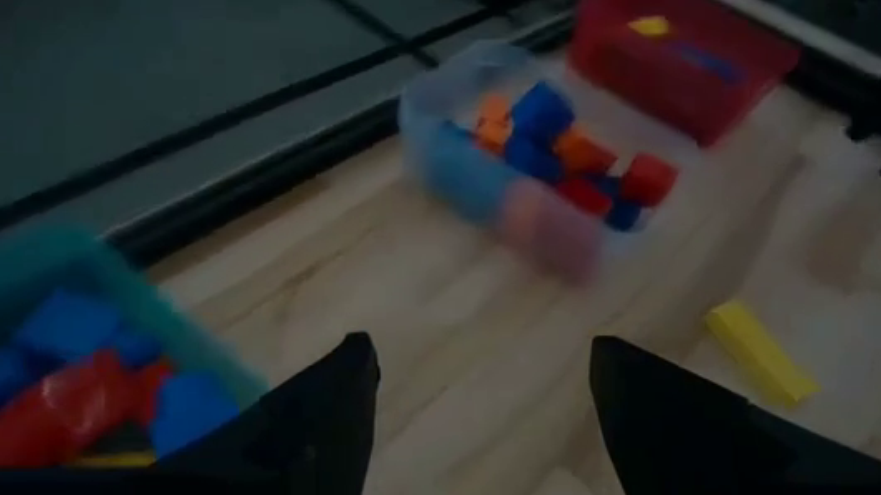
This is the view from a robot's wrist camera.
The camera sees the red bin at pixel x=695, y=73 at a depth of 46.2 centimeters.
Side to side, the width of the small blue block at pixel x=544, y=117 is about 3.5 centimeters.
